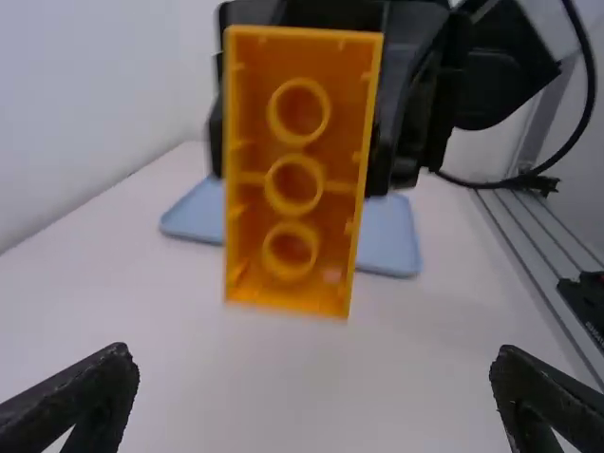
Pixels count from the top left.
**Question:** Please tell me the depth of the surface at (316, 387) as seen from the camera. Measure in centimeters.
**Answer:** Approximately 33.3 cm.

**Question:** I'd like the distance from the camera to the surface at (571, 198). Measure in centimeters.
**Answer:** 74.8 cm from the camera.

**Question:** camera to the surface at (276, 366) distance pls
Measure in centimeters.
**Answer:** Looks like 35.0 cm.

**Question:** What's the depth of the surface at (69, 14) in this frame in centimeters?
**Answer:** I'd say 53.0 cm.

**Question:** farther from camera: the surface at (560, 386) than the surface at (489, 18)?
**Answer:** no

